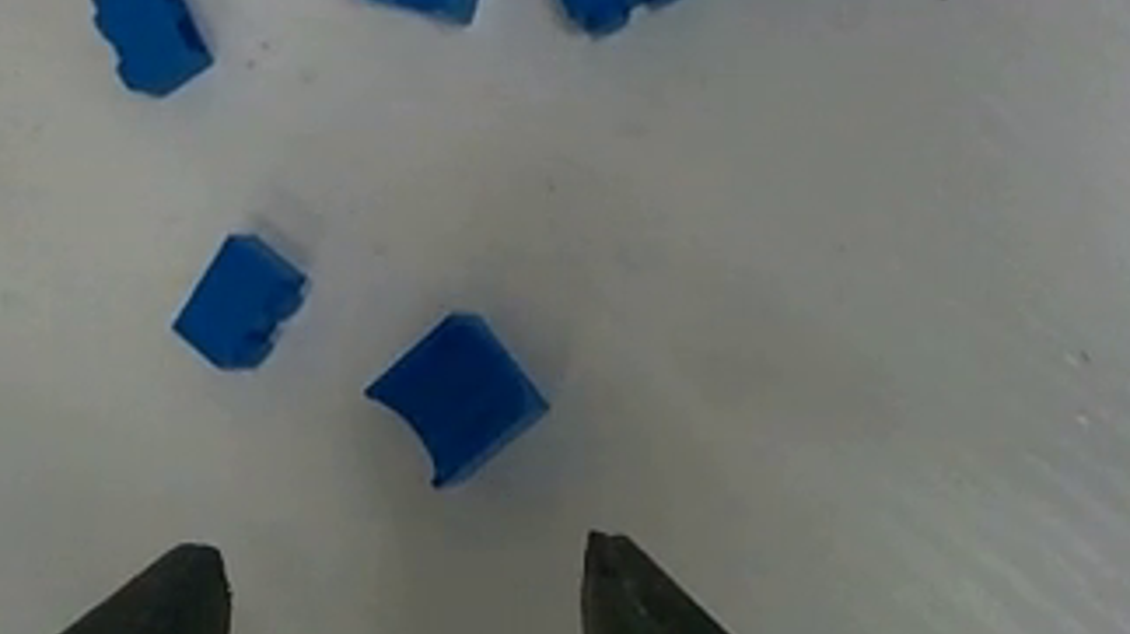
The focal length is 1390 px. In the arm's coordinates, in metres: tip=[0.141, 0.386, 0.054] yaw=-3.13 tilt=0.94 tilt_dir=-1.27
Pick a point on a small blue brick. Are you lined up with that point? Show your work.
Small blue brick: pixel (145, 15)
Spot straight below the gripper: (501, 543)
Offset right in the image ≈ -0.047 m
Offset up in the image ≈ 0.071 m
Image right, in the arm's axes = (cos(yaw), sin(yaw)) = (cos(-3.13), sin(-3.13)) = (-1.000, -0.012)
Image up, in the arm's axes = (-sin(yaw), cos(yaw)) = (0.012, -1.000)
Move = offset right × image right + offset up × image up = -0.047 × (-1.000, -0.012) + 0.071 × (0.012, -1.000) = (0.048, -0.070) m
Target = tip + move = (0.141, 0.386) + (0.048, -0.070) = (0.189, 0.316) m
Length of the move = √(0.048² + (-0.070)²) = 0.085 m
Lined up (within 0.02 m)? 0.085 ≥ 0.02, so no
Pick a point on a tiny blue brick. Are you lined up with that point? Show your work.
Tiny blue brick: pixel (463, 397)
Spot straight below the gripper: (501, 543)
Offset right in the image ≈ -0.004 m
Offset up in the image ≈ 0.018 m
Image right, in the arm's axes = (cos(yaw), sin(yaw)) = (cos(-3.13), sin(-3.13)) = (-1.000, -0.012)
Image up, in the arm's axes = (-sin(yaw), cos(yaw)) = (0.012, -1.000)
Move = offset right × image right + offset up × image up = -0.004 × (-1.000, -0.012) + 0.018 × (0.012, -1.000) = (0.004, -0.018) m
Target = tip + move = (0.141, 0.386) + (0.004, -0.018) = (0.145, 0.368) m
Length of the move = √(0.004² + (-0.018)²) = 0.018 m
Lined up (within 0.02 m)? 0.018 < 0.02, so yes
